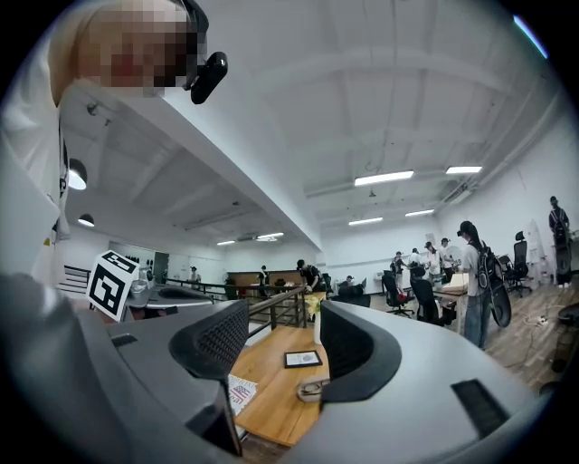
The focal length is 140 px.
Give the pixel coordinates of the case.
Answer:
(311, 389)

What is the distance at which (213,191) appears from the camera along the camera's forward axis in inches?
136.14

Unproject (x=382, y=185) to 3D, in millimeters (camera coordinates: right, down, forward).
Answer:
(2807, -1381, 3473)

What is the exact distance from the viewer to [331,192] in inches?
144.94

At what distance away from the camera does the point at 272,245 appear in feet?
21.445

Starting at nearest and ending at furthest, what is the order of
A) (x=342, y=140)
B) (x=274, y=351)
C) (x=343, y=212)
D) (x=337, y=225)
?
(x=274, y=351), (x=342, y=140), (x=343, y=212), (x=337, y=225)

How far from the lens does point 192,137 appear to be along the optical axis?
2.384 feet

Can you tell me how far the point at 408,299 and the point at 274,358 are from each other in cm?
316.0

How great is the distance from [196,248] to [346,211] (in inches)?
265.62

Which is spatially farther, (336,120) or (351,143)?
(351,143)

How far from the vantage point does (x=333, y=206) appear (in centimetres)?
465.9

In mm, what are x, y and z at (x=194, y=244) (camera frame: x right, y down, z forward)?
(-4376, 575, 5687)

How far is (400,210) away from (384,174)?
3839 millimetres

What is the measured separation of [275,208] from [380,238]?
526.3 centimetres

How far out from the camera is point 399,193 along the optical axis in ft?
12.432

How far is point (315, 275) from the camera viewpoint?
10.771 feet

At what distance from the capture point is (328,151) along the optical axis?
8.638 ft

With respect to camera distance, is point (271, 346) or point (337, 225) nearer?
point (271, 346)
